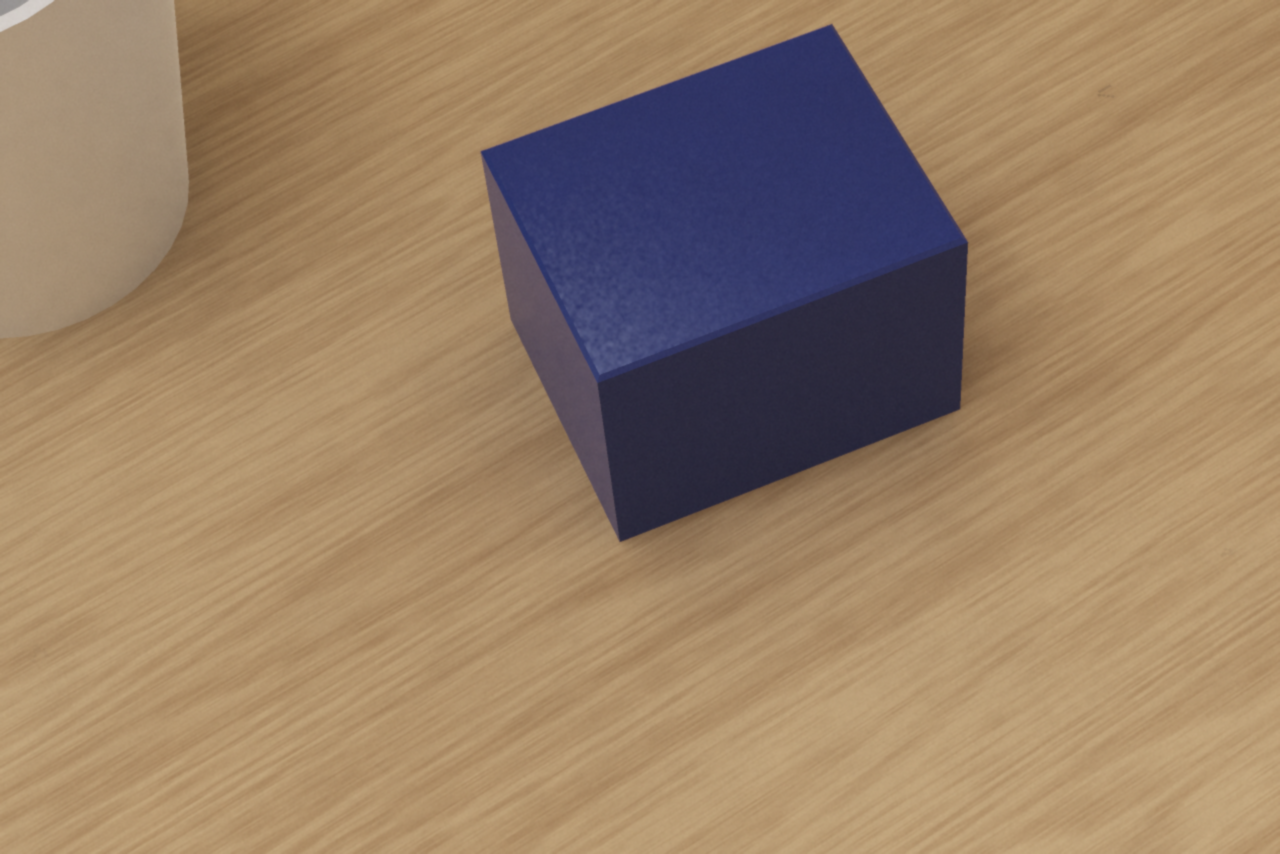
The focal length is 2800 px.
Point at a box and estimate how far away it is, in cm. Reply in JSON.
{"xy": [730, 278], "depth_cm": 45.9}
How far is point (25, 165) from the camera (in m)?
0.478
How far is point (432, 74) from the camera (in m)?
0.555
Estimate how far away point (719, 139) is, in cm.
47.6
